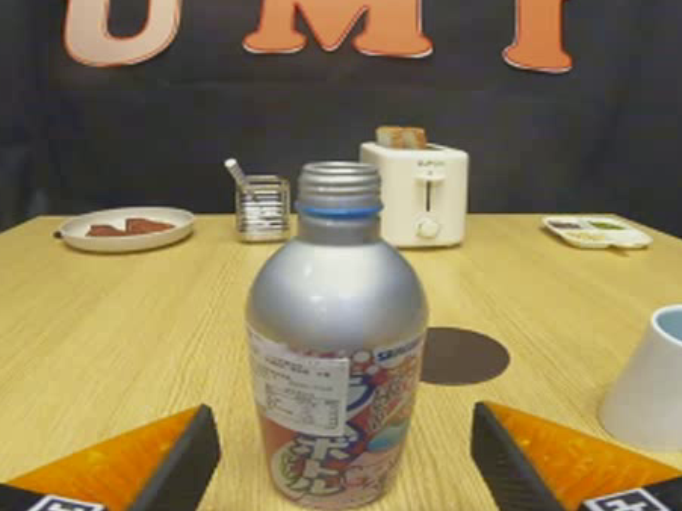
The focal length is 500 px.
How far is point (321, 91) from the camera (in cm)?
84.5
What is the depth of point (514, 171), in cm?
86.4
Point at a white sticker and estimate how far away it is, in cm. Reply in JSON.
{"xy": [297, 380], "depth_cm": 15.7}
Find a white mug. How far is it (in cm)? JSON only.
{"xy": [667, 377], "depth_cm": 19.1}
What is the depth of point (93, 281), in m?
0.502
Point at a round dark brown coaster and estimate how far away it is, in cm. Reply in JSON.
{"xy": [466, 357], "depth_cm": 33.1}
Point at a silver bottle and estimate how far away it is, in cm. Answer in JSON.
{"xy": [337, 304], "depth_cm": 15.0}
